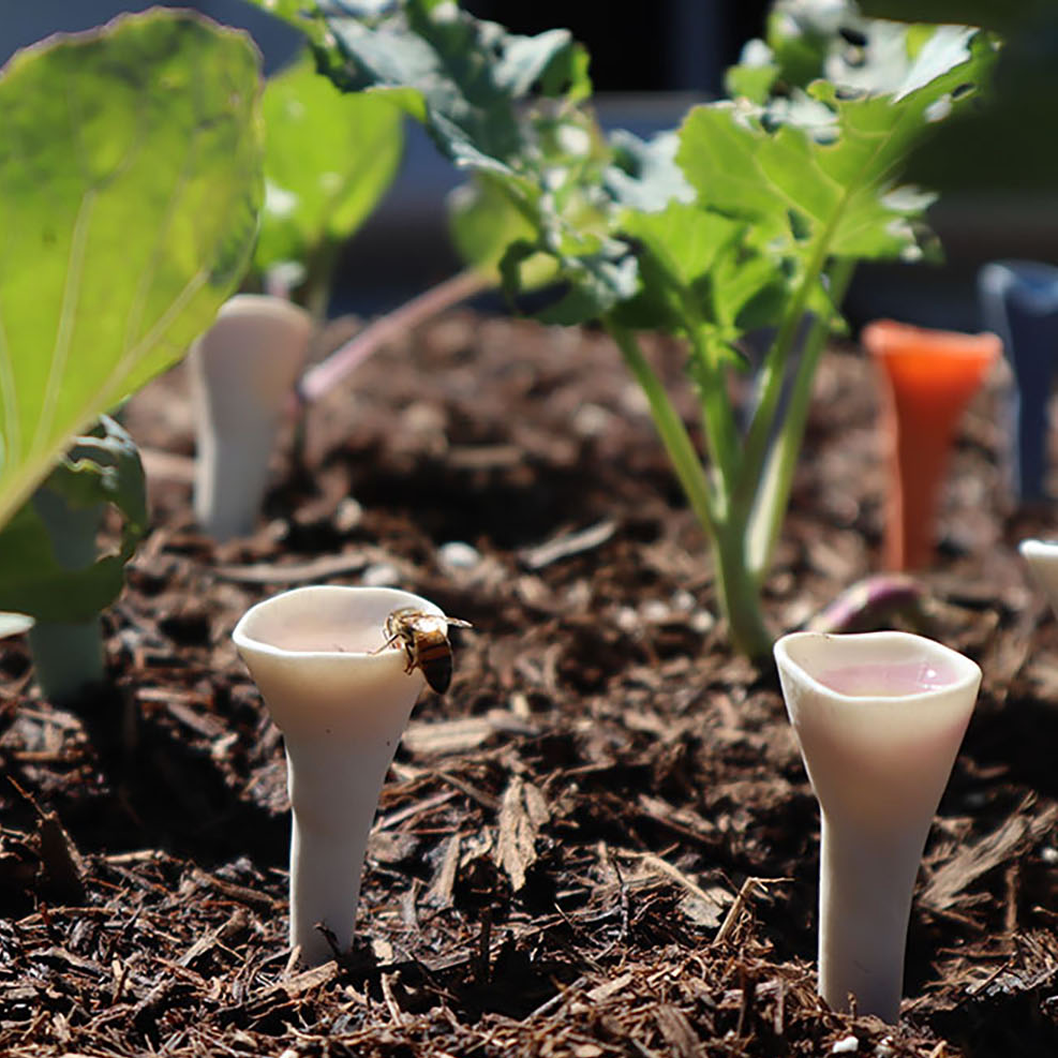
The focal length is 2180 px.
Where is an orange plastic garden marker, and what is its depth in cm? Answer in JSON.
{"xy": [923, 423], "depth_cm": 52.4}
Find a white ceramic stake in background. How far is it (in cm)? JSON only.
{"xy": [874, 790], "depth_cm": 31.6}
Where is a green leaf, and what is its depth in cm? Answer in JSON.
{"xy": [86, 228], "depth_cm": 27.6}
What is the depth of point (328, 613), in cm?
34.1
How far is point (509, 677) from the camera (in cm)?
45.0
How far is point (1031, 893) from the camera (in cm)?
38.0
